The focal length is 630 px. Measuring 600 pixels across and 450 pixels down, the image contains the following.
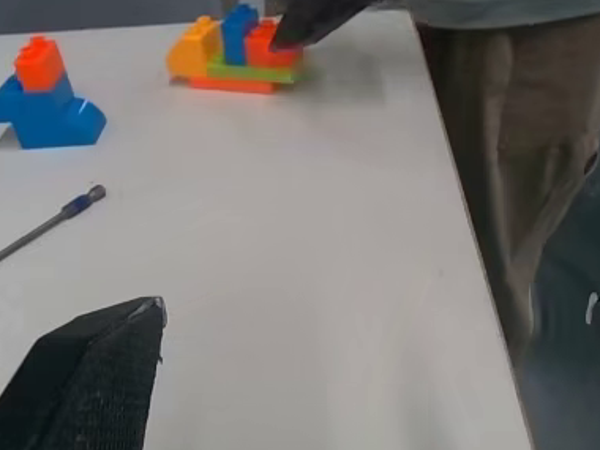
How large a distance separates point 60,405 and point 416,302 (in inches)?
7.90

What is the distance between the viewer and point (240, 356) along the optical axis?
0.238 meters

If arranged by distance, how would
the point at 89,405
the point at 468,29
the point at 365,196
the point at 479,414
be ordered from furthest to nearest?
the point at 468,29
the point at 365,196
the point at 479,414
the point at 89,405

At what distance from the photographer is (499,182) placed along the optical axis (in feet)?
2.451

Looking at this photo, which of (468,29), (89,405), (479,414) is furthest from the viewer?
(468,29)

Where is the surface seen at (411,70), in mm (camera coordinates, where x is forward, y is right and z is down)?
(424, 75, -104)

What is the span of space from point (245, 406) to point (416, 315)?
0.077 meters

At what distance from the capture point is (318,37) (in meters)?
0.381

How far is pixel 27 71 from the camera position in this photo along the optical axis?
0.356 meters

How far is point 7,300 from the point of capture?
276 mm

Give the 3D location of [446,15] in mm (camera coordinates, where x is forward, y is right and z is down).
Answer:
(631, 147, -211)

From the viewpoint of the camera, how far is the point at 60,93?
1.226 ft

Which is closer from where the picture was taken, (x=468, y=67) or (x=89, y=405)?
(x=89, y=405)

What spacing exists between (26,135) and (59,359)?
1.107 ft

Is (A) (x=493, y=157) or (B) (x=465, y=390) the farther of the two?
(A) (x=493, y=157)

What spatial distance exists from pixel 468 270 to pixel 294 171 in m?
0.116

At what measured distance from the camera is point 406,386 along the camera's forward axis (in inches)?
8.70

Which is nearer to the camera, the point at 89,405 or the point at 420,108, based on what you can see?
the point at 89,405

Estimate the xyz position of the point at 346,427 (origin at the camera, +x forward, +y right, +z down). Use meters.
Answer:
(0.210, 0.016, 0.069)

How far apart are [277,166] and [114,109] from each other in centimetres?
13.6

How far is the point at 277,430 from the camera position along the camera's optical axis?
0.211 metres

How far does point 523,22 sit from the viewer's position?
0.622 meters

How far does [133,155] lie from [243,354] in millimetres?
173
